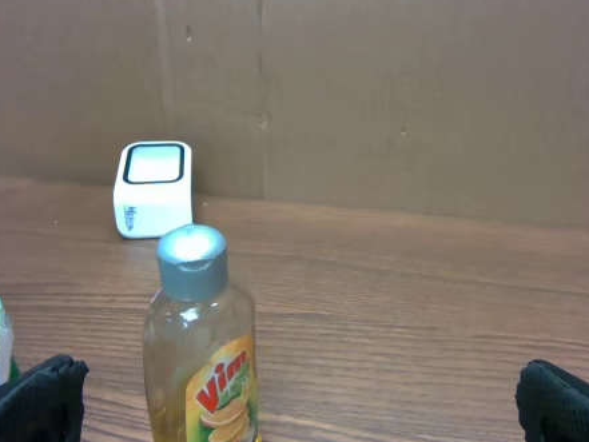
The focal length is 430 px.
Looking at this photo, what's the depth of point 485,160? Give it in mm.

Around 567mm

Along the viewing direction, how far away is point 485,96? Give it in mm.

Around 535mm

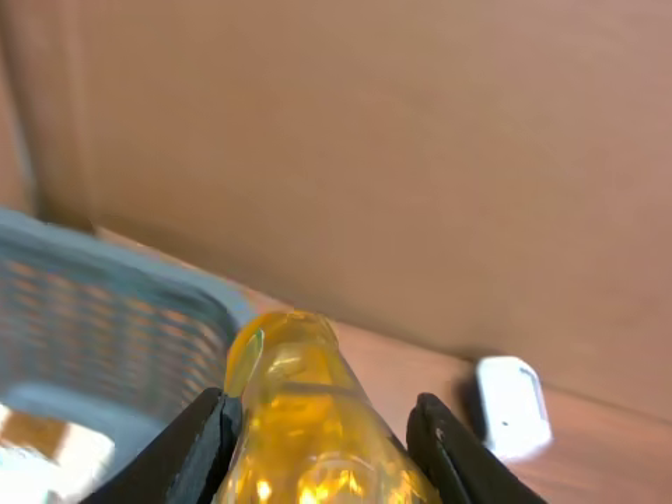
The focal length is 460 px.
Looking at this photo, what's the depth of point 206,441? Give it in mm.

Around 76mm

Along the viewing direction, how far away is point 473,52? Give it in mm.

Around 438mm

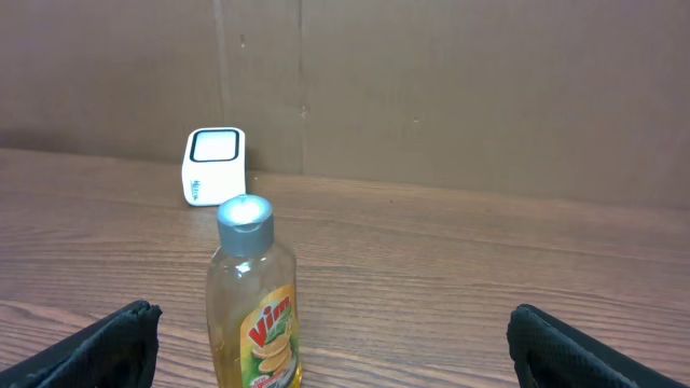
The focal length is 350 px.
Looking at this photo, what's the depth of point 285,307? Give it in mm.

Around 216mm

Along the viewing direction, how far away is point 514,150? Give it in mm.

Around 573mm

